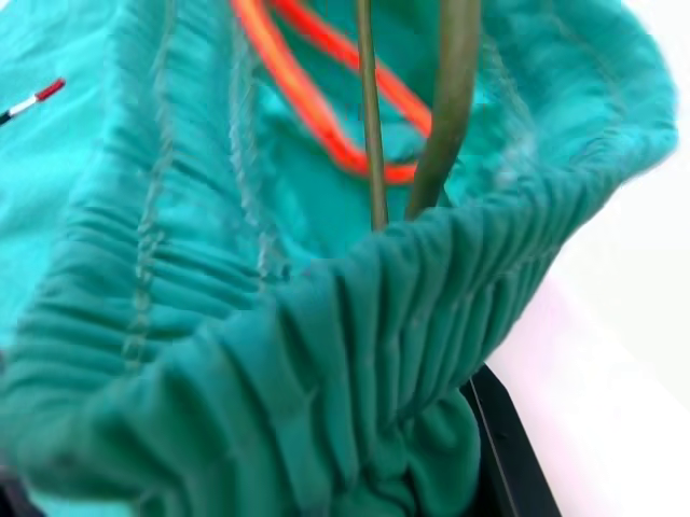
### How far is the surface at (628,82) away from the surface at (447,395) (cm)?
Around 7.5 cm, point to point.

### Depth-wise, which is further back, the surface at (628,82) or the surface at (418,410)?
My answer is the surface at (628,82).

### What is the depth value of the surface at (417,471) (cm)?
Roughly 6.2 cm from the viewpoint.

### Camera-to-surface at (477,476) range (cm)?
The surface at (477,476) sits about 6.1 cm away.

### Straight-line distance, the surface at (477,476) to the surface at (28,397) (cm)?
My estimate is 7.3 cm.

